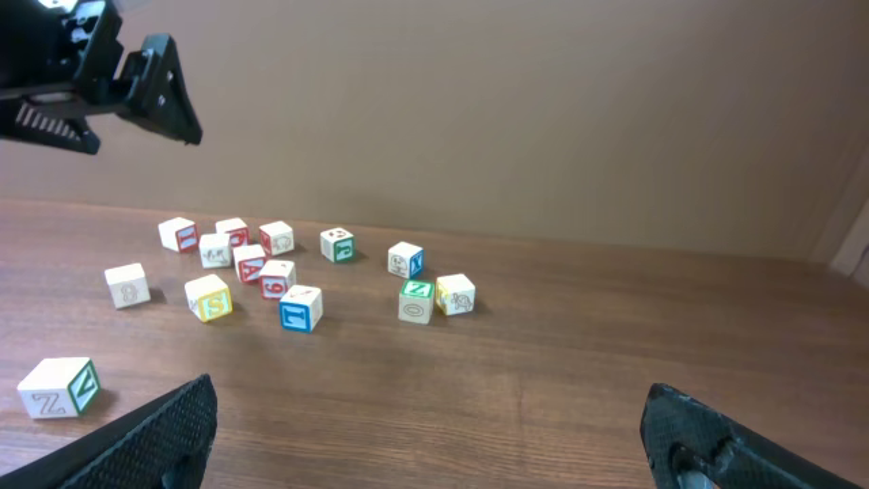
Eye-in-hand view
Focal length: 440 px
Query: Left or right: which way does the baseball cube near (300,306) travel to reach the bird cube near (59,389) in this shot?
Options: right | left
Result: left
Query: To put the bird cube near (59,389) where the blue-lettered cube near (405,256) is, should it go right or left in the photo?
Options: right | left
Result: right
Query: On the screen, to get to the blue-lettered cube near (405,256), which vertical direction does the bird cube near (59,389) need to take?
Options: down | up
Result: up
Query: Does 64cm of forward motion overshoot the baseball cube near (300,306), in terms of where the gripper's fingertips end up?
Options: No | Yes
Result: Yes
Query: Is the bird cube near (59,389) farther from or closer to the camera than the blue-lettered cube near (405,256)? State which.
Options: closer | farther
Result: closer
